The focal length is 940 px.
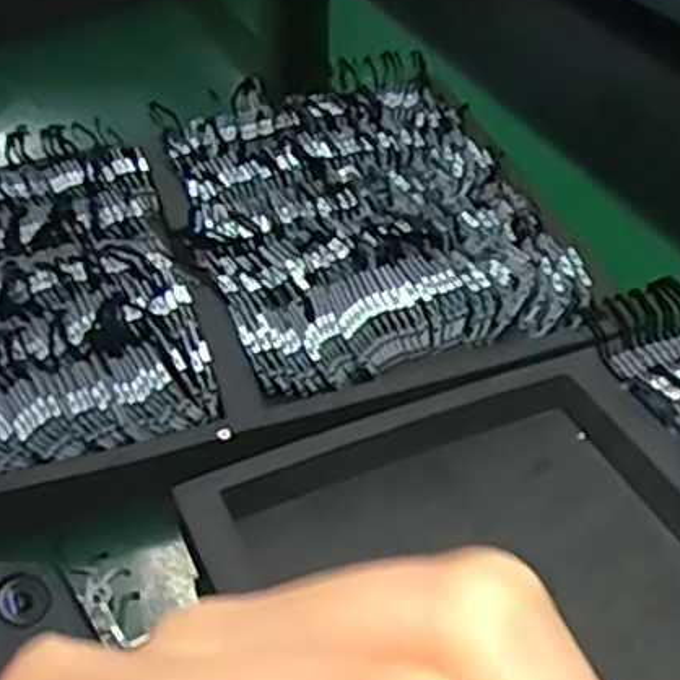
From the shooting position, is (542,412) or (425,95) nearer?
(542,412)

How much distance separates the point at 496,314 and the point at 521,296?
0.77 inches

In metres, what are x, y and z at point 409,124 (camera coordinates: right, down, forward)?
(0.046, -0.146, 0.648)

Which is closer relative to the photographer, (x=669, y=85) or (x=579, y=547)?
(x=579, y=547)

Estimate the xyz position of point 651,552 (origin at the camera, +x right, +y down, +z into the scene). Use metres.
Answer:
(0.139, 0.095, 0.431)

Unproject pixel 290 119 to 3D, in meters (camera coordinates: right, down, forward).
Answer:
(-0.034, -0.151, 0.651)

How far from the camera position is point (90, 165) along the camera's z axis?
0.62 m

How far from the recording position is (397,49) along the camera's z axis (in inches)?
28.00

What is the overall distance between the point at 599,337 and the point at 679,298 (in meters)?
0.05

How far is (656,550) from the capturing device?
0.43 metres

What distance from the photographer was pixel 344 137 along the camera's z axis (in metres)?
0.64

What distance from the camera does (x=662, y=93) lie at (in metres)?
1.12

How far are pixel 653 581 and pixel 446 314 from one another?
0.18 meters

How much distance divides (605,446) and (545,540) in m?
0.06

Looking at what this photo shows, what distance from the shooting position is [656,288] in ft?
1.71

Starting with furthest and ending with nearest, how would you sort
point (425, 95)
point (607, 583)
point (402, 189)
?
1. point (425, 95)
2. point (402, 189)
3. point (607, 583)

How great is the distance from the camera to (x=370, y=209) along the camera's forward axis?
582 mm

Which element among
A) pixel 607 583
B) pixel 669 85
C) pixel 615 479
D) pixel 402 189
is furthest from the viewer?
pixel 669 85

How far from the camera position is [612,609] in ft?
1.33

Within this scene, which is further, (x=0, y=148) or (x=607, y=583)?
(x=0, y=148)

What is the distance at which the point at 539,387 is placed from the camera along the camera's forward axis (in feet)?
1.56

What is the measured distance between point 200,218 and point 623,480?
283 mm

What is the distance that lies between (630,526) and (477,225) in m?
0.20
